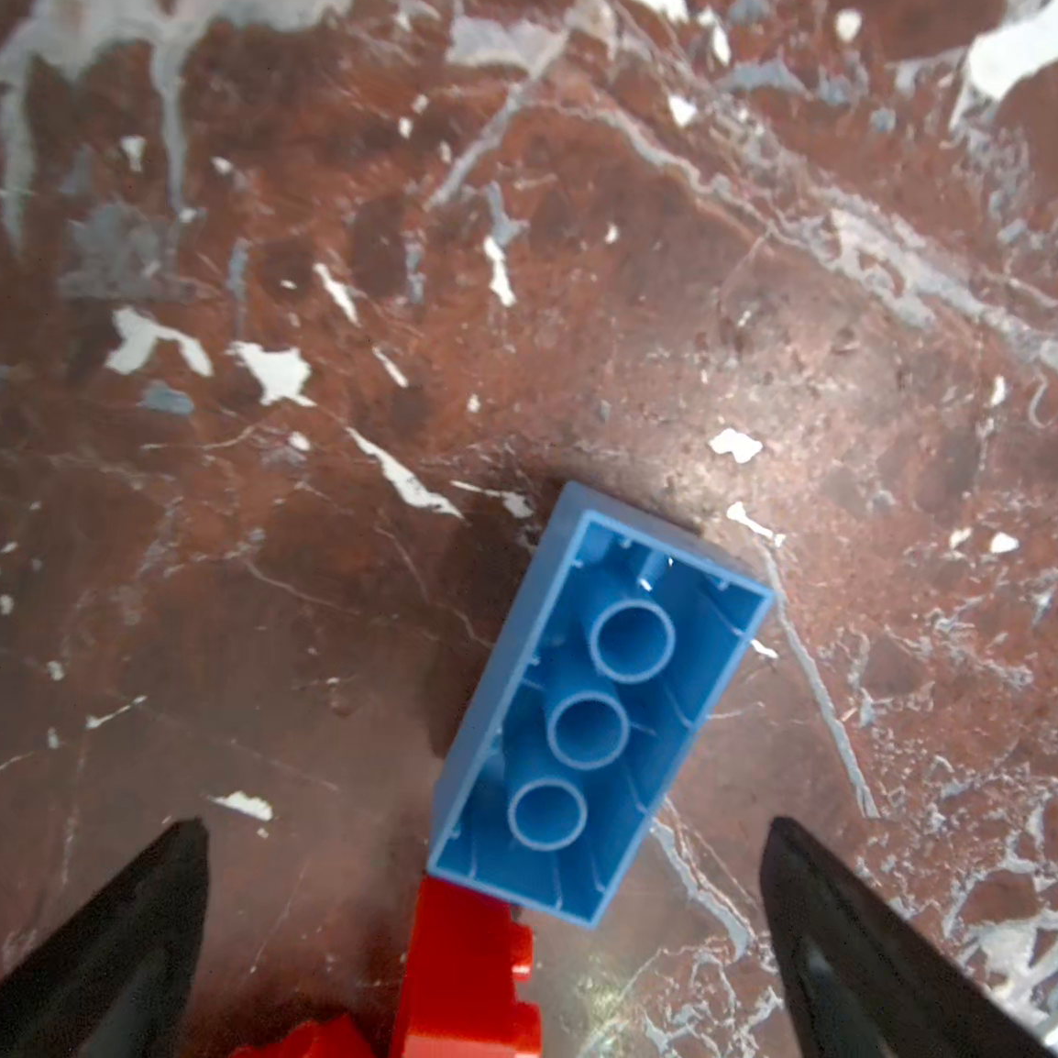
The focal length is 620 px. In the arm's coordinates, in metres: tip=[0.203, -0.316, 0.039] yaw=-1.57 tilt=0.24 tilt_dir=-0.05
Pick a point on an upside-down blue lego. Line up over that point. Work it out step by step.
Upside-down blue lego: pixel (599, 710)
Where the gripper would land: (477, 793)
Gap right in the picture ~ 0.021 m
Gap up in the picture ~ 0.017 m
Picture right, in the arm's axes = (cos(yaw), sin(yaw)) = (cos(-1.57), sin(-1.57)) = (0.001, -1.000)
Picture up, in the arm's axes = (-sin(yaw), cos(yaw)) = (1.000, 0.001)
Move = gap right * picture right + gap up * picture up = 0.021 * (0.001, -1.000) + 0.017 * (1.000, 0.001) = (0.017, -0.021) m
Target = tip + move = (0.203, -0.316) + (0.017, -0.021) = (0.220, -0.337) m
Distance to move = sqrt(0.017**2 + (-0.021)**2) = 0.027 m
Lined up before moving (within 0.02 m)? 0.027 >= 0.02, so no
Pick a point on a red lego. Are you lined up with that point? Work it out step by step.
Red lego: pixel (466, 976)
Where the gripper would land: (477, 793)
Gap right in the picture ~ -0.002 m
Gap up in the picture ~ -0.033 m
Picture right, in the arm's axes = (cos(yaw), sin(yaw)) = (cos(-1.57), sin(-1.57)) = (0.001, -1.000)
Picture up, in the arm's axes = (-sin(yaw), cos(yaw)) = (1.000, 0.001)
Move = gap right * picture right + gap up * picture up = -0.002 * (0.001, -1.000) + (-0.033) * (1.000, 0.001) = (-0.033, 0.002) m
Target = tip + move = (0.203, -0.316) + (-0.033, 0.002) = (0.170, -0.314) m
Distance to move = sqrt((-0.033)**2 + 0.002**2) = 0.033 m
Lined up (within 0.02 m)? 0.033 >= 0.02, so no
